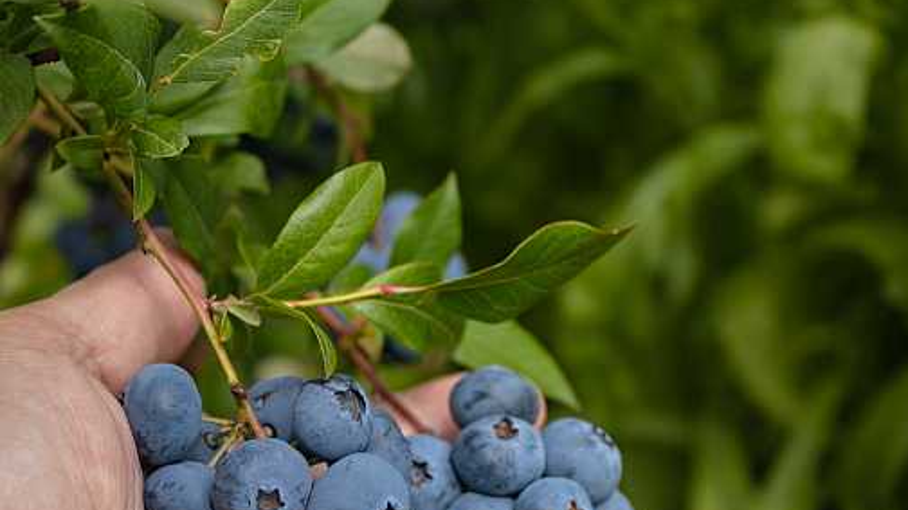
Question: The blueberry cluster seen at (391, 501) is how far from the green leaf seen at (526, 273)?
Answer: approximately 1.6 inches

